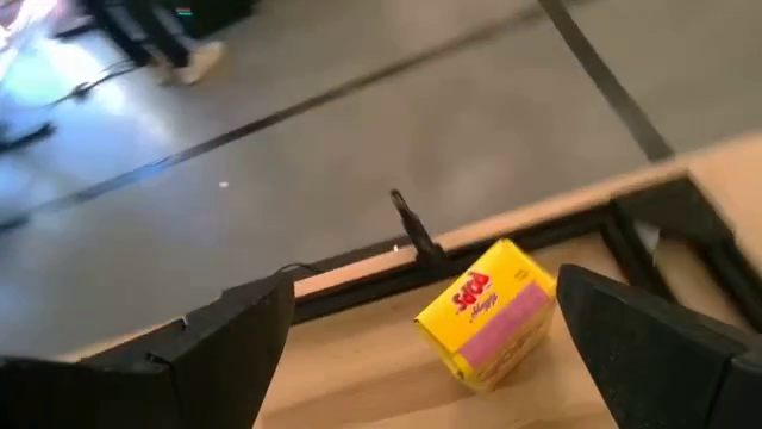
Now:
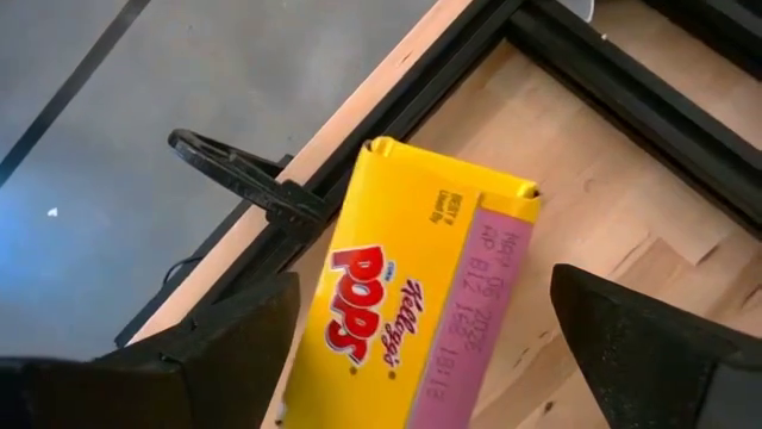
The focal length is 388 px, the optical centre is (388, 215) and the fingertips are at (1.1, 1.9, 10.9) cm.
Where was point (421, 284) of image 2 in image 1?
[498, 296]
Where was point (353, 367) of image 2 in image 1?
[457, 312]
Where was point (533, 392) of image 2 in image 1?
out of view
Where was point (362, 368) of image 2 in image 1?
[460, 314]
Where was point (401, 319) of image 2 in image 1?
[484, 304]
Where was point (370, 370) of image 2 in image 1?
[463, 316]
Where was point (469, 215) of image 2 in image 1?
[528, 282]
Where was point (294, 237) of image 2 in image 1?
[423, 275]
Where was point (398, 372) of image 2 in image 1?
[473, 321]
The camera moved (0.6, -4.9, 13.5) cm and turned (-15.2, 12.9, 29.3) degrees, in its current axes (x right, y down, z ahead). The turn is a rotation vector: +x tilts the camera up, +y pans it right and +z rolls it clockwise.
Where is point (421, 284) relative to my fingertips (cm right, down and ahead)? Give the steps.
Match in image 1: (498, 296)
Lens distortion: small
With the camera's turn undone = (498, 296) rotated by (15.2, -12.9, -29.3) degrees = (409, 155)
Shift in y = 155 - 284 = -129 px
Pixels from centre = 155 - 215 = -60 px
Depth = (focal length × move down - pixels from centre × move ahead) / shift = (388 × (-4.9) - (-60) × 13.5) / (-129) = (-1901.2 - (-810)) / (-129) = -1091.2 / (-129) = 8.5 cm
Right of the camera = (x - centre x) × depth / focal length = (421 - 388) × 8.5 / 388 = 0.7 cm
Down from the camera = (y - centre y) × depth / focal length = (284 - 215) × 8.5 / 388 = 1.5 cm
Offset = (right, down, depth) - fingertips = (0.7, 1.5, 8.5) - (1.1, 1.9, 10.9) = (-0.4, -0.4, -2.4) cm
If I closed now, would that point be between the fingertips? maybe
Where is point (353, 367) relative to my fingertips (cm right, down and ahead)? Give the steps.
Match in image 1: (457, 312)
Lens distortion: small
With the camera's turn undone = (457, 312) rotated by (15.2, -12.9, -29.3) degrees = (383, 188)
Shift in y = 188 - 367 = -179 px
Pixels from centre = 188 - 215 = -27 px
Depth = (focal length × move down - pixels from centre × move ahead) / shift = (388 × (-4.9) - (-27) × 13.5) / (-179) = (-1901.2 - (-364.5)) / (-179) = -1536.7 / (-179) = 8.6 cm
Right of the camera = (x - centre x) × depth / focal length = (353 - 388) × 8.6 / 388 = -0.8 cm
Down from the camera = (y - centre y) × depth / focal length = (367 - 215) × 8.6 / 388 = 3.4 cm
Offset = (right, down, depth) - fingertips = (-0.8, 3.4, 8.6) - (1.1, 1.9, 10.9) = (-1.9, 1.5, -2.3) cm
If I closed now, would that point be between the fingertips? maybe
